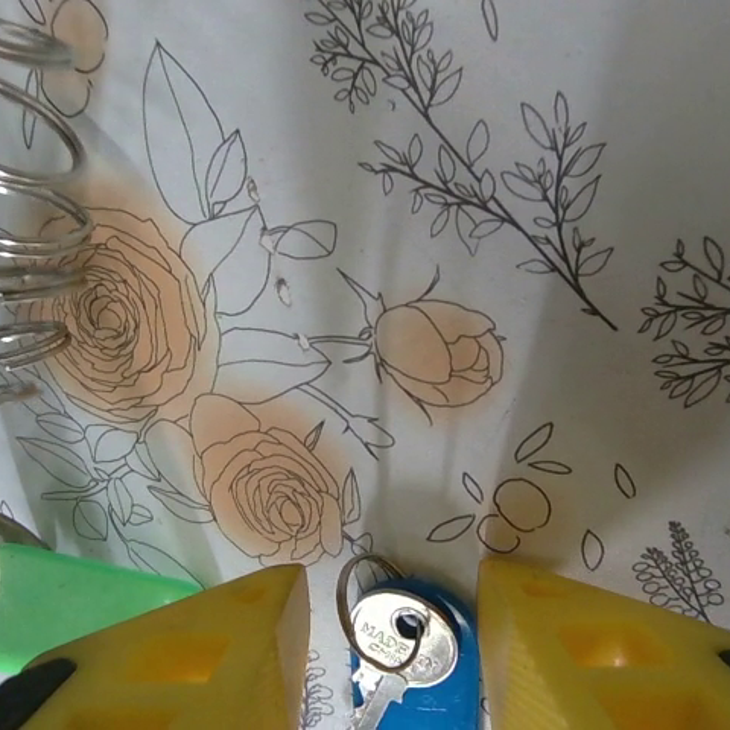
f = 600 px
To tow the green tag at pixel 40,604 over to the blue-tagged key at pixel 400,641, which way should the robot drag it, right or left?
Answer:
Right.
To slide the blue-tagged key at pixel 400,641 horizontally in the image until it touches the green tag at pixel 40,604, which way does the blue-tagged key at pixel 400,641 move, right or left?
Answer:
Left.
